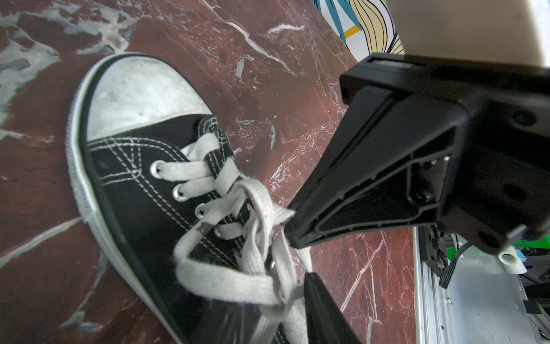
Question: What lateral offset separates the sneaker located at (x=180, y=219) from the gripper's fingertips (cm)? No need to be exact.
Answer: 5 cm left

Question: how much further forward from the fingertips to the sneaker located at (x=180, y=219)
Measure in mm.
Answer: 26 mm

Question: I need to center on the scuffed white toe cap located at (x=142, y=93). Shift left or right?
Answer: left

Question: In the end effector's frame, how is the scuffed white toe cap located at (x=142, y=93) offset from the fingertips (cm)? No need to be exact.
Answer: 8 cm left, 8 cm up and 6 cm forward

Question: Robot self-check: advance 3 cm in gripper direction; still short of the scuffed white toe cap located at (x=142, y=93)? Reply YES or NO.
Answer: YES

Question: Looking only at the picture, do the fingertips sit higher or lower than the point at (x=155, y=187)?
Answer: lower

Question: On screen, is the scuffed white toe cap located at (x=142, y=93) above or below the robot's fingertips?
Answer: above

